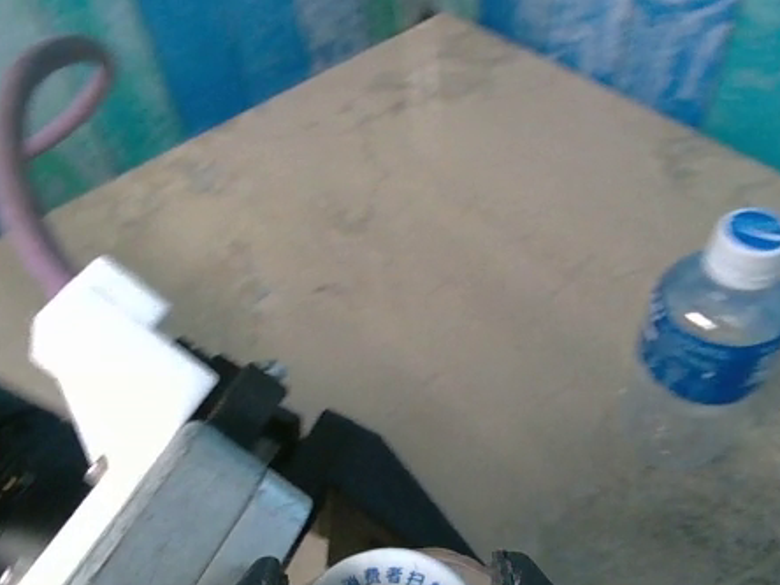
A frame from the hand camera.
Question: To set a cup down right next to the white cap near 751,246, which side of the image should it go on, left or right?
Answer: right

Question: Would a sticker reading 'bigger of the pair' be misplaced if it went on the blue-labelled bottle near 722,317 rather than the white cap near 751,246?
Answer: no

